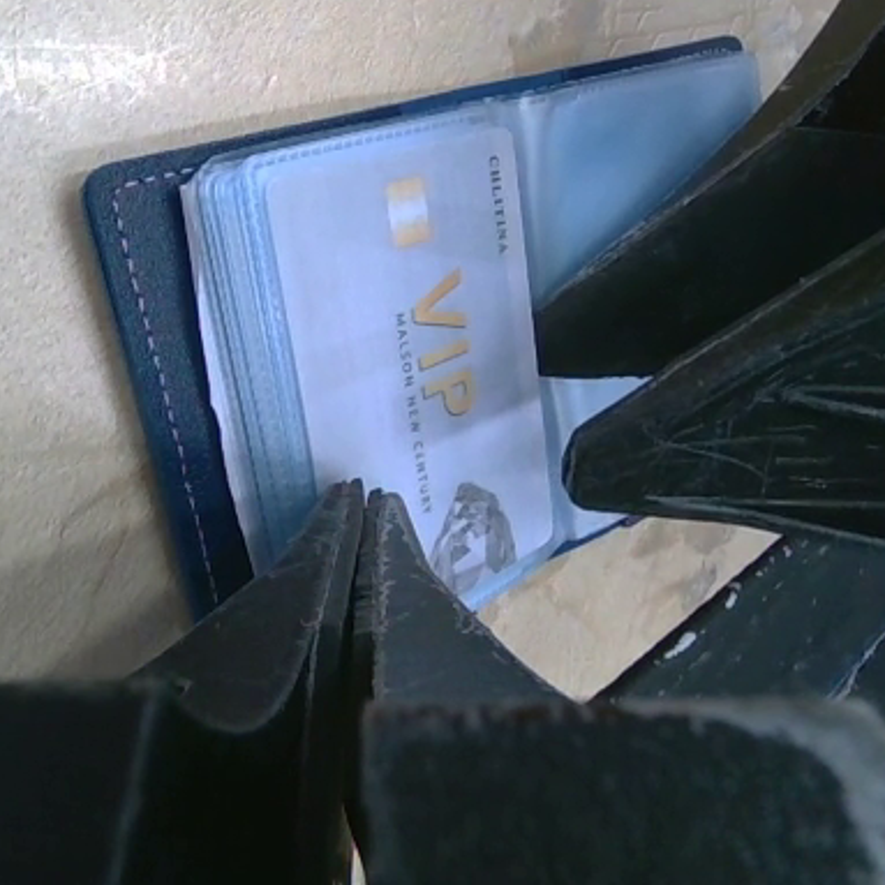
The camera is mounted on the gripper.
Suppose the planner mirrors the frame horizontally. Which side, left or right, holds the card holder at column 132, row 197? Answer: right
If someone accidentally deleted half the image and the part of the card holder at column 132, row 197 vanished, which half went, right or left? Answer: left
